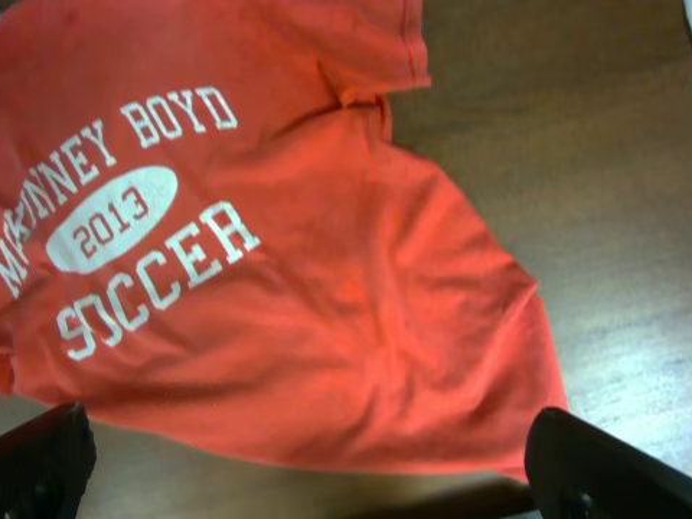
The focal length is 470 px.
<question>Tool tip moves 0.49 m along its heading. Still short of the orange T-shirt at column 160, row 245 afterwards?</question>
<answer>no</answer>
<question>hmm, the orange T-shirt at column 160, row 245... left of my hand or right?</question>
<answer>left</answer>
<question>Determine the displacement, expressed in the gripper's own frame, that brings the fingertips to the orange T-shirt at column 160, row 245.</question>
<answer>left by 0.137 m, down by 0.095 m and forward by 0.318 m</answer>
